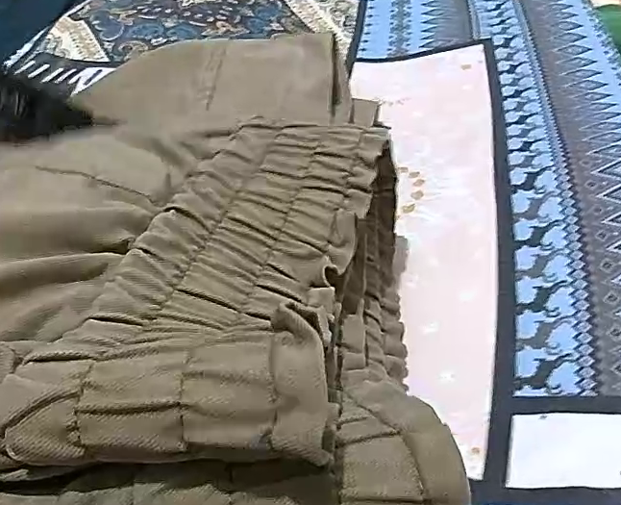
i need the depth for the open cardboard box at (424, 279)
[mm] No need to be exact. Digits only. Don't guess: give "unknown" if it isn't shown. unknown
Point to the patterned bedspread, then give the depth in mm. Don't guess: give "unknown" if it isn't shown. (591, 211), 220 mm
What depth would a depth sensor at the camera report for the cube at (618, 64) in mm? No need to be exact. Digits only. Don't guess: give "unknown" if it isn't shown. unknown
